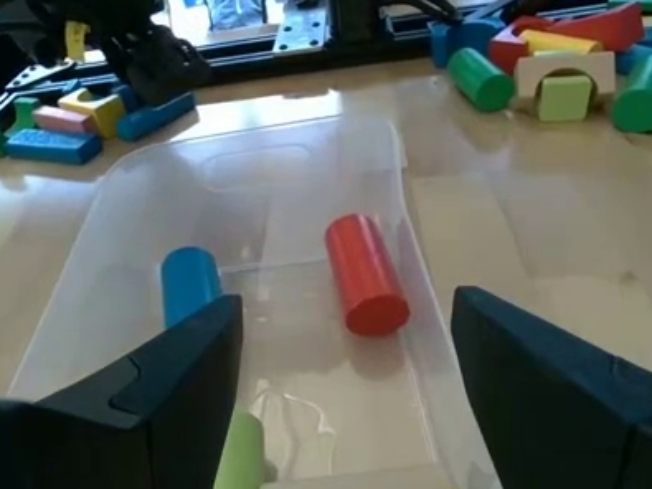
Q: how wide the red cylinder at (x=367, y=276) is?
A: 2.8 cm
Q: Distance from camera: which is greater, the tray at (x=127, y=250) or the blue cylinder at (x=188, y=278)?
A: the tray
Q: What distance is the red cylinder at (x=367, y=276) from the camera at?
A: 24.2 cm
